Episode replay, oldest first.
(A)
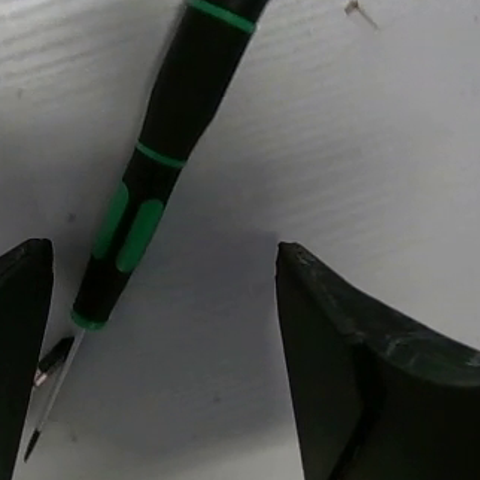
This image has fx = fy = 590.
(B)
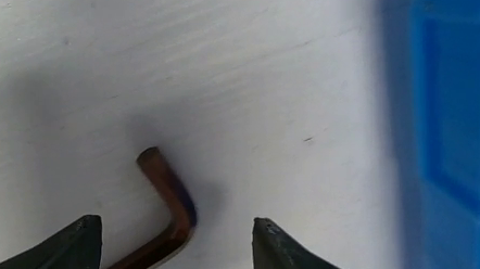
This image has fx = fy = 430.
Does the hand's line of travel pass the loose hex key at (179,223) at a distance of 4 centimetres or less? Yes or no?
yes
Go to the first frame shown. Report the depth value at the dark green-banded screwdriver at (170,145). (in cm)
13.7
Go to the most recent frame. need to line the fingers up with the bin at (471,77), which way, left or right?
right
